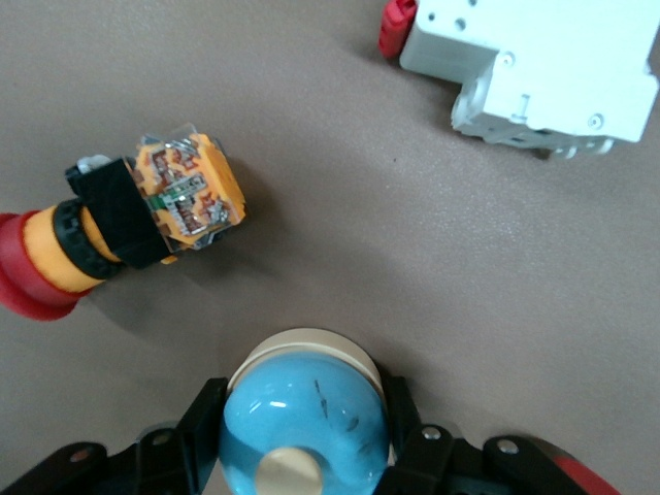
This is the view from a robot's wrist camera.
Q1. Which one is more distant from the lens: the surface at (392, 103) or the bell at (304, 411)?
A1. the surface at (392, 103)

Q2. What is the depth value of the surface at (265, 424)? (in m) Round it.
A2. 0.12 meters

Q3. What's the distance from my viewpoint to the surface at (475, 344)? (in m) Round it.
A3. 0.15 meters

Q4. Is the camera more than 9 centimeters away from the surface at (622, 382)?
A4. yes

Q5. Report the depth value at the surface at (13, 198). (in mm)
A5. 148 millimeters

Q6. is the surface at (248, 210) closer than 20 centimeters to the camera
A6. yes

